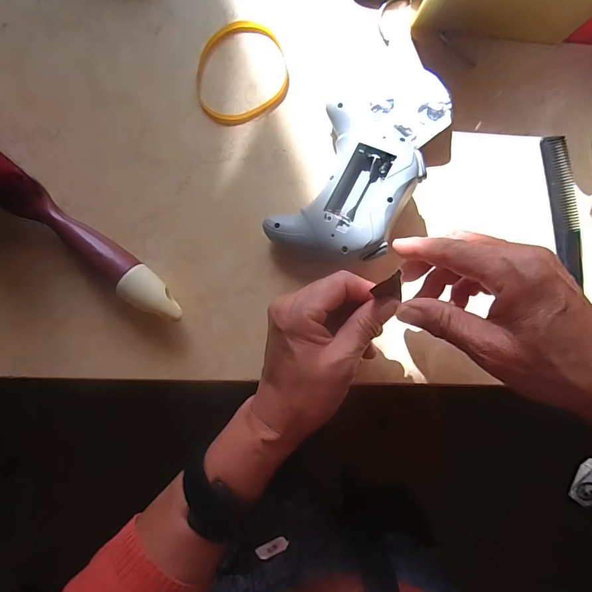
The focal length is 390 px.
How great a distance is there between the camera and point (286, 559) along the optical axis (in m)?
0.457

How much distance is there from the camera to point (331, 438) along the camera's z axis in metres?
0.859

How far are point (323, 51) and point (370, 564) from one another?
19.67 inches

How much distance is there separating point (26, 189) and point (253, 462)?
266mm

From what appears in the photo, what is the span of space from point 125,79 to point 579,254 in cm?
42.9

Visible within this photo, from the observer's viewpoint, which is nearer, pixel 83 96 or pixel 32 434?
pixel 83 96

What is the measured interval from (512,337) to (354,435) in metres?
0.709

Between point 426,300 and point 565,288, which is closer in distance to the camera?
point 565,288

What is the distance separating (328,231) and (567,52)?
278 millimetres

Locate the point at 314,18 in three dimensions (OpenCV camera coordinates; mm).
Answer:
(16, -240, 335)

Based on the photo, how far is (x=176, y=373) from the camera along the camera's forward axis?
0.333 metres

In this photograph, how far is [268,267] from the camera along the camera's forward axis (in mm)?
334

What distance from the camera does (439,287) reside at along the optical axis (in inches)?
11.44

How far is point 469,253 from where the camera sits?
0.737ft

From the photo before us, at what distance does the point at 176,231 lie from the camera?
33.3 centimetres

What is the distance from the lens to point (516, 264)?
0.208m

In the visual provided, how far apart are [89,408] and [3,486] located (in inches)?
9.45

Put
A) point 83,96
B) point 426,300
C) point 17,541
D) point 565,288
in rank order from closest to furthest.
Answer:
1. point 565,288
2. point 426,300
3. point 83,96
4. point 17,541

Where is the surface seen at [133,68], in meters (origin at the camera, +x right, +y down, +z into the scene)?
(-0.138, -0.194, 0.329)

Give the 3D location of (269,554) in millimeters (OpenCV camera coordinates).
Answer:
(-19, 186, 278)

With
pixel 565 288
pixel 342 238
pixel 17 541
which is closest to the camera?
pixel 565 288

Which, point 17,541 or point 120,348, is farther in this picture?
point 17,541

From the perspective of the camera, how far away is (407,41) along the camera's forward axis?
1.109ft
